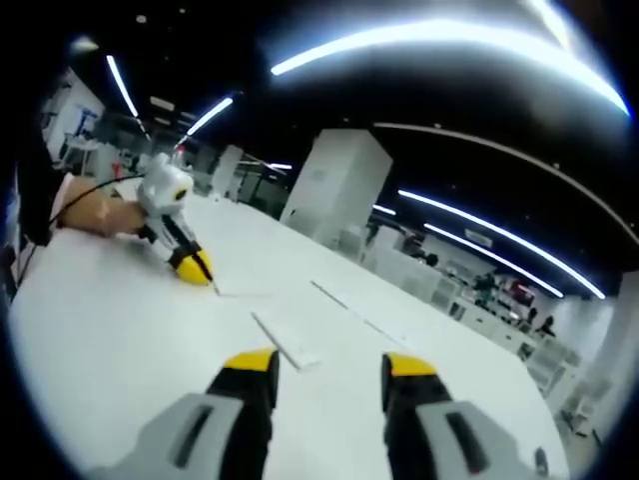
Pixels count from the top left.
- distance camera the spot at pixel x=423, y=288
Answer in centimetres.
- approx. 101.2 centimetres
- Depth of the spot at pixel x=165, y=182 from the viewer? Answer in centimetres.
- approx. 22.5 centimetres
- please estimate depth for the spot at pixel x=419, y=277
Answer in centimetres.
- approx. 102.3 centimetres
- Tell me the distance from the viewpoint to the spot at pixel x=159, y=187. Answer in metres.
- approx. 0.222 metres
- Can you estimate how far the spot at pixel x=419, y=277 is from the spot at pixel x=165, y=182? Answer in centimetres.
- approx. 110.2 centimetres
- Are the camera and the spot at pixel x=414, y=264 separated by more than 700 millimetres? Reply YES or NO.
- YES
